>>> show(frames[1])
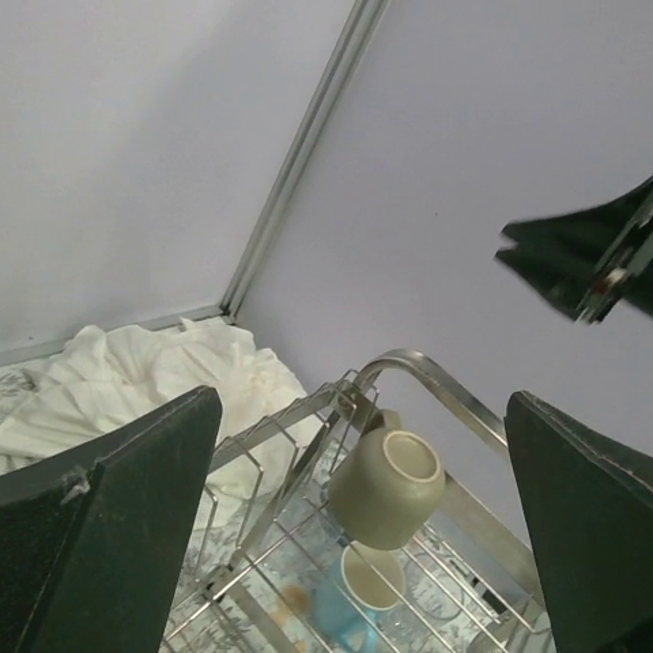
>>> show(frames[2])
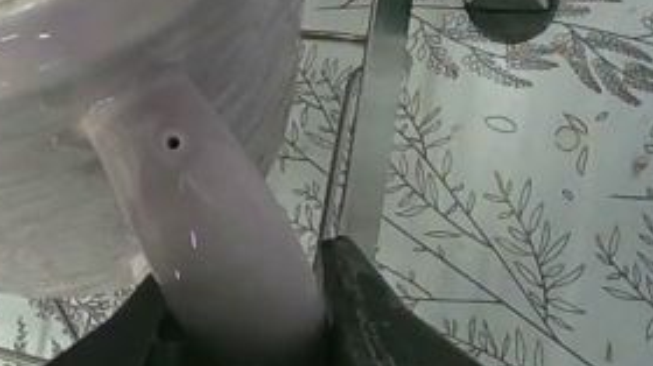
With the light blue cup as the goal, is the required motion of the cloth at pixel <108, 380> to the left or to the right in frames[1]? right
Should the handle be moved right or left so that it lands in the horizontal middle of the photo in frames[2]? right
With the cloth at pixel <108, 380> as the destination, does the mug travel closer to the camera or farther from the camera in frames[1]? farther
